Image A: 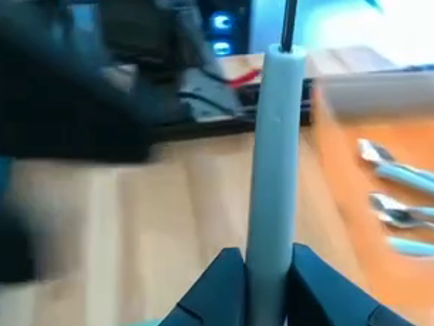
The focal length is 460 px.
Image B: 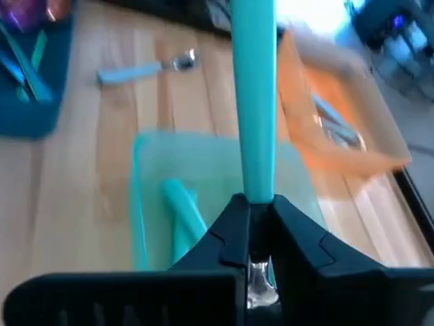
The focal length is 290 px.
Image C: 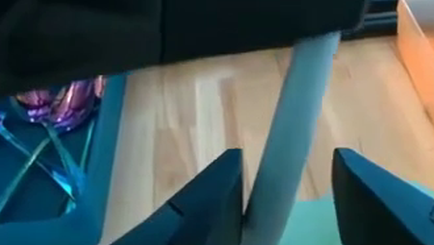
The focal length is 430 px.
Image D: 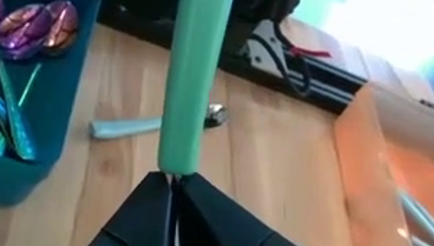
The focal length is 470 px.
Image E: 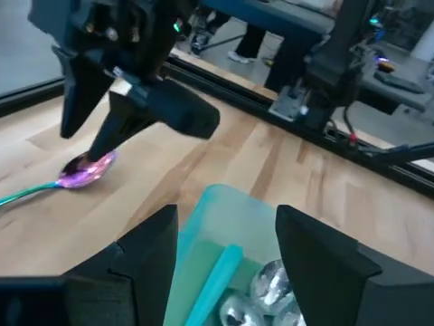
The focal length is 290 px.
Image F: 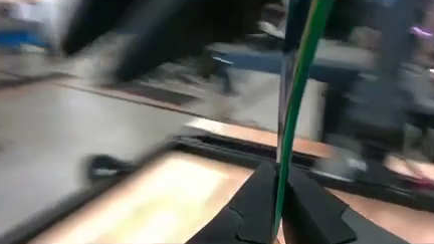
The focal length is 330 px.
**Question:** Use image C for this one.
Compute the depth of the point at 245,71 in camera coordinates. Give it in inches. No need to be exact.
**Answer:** about 19 inches

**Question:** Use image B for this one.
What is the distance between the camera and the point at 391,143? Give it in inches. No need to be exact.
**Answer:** about 19 inches

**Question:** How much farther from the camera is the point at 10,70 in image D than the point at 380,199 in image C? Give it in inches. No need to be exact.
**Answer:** 12 inches

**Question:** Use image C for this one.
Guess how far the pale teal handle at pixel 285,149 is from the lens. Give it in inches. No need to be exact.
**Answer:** about 4 inches

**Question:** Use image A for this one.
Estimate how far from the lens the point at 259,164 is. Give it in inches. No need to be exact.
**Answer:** about 3 inches

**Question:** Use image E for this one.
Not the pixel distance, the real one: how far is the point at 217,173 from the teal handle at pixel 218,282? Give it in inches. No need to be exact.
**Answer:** about 7 inches

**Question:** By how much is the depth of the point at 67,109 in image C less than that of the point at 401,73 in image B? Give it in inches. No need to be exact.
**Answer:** 107 inches

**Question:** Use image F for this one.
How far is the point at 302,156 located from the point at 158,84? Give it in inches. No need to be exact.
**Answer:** about 151 inches

